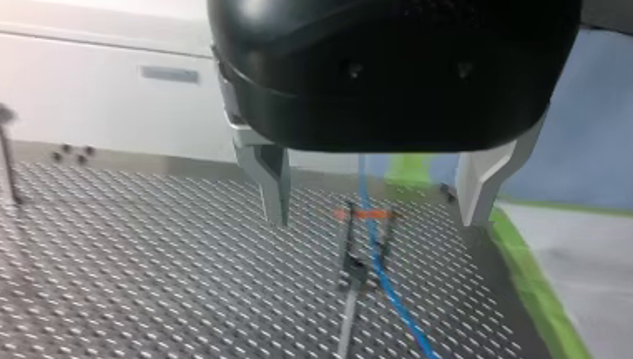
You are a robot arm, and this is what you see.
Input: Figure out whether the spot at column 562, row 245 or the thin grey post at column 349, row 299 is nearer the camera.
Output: Depth-wise, of the thin grey post at column 349, row 299 and the spot at column 562, row 245, the nearer is the thin grey post at column 349, row 299.
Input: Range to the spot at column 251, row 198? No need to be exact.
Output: The spot at column 251, row 198 is at a depth of 64 cm.
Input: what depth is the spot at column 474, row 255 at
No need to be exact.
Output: The spot at column 474, row 255 is at a depth of 59 cm.
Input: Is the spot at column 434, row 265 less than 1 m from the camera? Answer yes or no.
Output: yes
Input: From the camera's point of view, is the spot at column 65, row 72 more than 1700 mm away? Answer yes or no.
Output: no
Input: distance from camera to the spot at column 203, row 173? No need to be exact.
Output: The estimated depth of the spot at column 203, row 173 from the camera is 69 cm.
